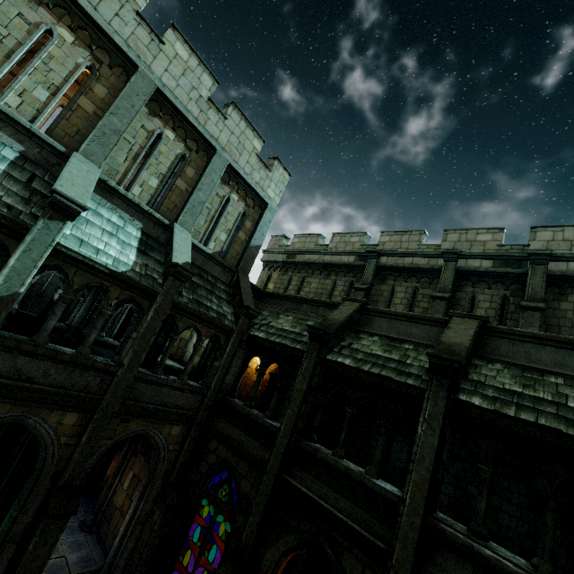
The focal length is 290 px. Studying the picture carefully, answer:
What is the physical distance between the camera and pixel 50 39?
7.28 metres

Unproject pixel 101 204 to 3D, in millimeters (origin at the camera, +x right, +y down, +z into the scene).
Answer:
(-5415, -2425, 8391)

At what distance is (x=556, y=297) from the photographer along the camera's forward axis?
32.4ft

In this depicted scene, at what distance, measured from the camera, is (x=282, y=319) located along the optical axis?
37.4ft

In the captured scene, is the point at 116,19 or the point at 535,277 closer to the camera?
the point at 116,19

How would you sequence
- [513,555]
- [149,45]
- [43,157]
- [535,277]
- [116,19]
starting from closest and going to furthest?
1. [513,555]
2. [43,157]
3. [116,19]
4. [149,45]
5. [535,277]

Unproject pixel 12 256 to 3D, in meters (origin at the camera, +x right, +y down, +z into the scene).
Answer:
(-5.75, -0.63, 6.00)

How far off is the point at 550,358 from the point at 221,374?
31.0ft

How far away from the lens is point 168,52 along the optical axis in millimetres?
9227

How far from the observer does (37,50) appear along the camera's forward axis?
30.9 ft

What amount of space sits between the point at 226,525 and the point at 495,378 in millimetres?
12767

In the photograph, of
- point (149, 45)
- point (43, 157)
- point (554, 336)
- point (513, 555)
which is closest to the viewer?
point (513, 555)

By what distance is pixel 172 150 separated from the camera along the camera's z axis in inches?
388

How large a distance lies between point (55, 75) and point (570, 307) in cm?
1673

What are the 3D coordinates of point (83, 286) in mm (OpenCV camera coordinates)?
(-5173, -11, 7309)

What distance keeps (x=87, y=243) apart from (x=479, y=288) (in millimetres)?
13360

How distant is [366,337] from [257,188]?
7.75 metres

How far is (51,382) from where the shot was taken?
6.88 meters

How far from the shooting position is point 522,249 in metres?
10.9

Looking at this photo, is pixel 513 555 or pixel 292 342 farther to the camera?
pixel 292 342

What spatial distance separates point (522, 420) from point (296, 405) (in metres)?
5.20

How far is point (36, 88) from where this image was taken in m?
7.18

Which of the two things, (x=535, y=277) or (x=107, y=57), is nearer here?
(x=107, y=57)
